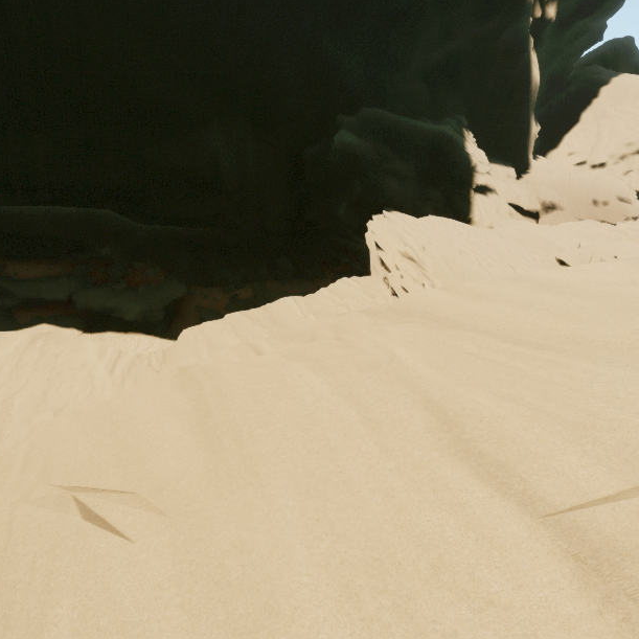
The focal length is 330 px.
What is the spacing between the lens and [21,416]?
714 centimetres

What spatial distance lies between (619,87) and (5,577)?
201 ft

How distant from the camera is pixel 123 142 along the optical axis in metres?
16.8

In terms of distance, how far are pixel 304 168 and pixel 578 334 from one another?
24009mm

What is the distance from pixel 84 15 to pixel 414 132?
67.3ft

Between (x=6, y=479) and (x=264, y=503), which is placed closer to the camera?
(x=264, y=503)

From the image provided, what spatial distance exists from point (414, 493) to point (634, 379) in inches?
76.3

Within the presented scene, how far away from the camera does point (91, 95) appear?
15686 millimetres

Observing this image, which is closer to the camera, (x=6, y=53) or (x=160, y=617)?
(x=160, y=617)

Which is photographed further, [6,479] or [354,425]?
[6,479]

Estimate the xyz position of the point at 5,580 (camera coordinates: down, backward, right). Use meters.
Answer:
(2.20, -2.88, -2.65)

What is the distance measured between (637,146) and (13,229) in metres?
58.6

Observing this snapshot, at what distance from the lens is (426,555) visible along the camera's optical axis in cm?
217

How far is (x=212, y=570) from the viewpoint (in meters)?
2.47

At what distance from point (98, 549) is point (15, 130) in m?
19.6

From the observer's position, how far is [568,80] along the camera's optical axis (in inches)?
1744

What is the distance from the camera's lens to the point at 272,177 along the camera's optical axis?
22915mm

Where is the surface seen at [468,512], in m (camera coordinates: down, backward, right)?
(1.26, -2.21, 0.97)

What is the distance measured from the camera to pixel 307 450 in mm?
2968

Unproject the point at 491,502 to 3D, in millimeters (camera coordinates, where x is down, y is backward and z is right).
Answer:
(1182, -2185, 1111)

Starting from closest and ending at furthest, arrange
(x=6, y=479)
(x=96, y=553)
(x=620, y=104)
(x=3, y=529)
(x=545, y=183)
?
(x=96, y=553) → (x=3, y=529) → (x=6, y=479) → (x=545, y=183) → (x=620, y=104)

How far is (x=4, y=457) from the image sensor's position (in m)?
6.34

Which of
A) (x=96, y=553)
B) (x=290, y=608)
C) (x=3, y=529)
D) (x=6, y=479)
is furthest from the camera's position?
(x=6, y=479)
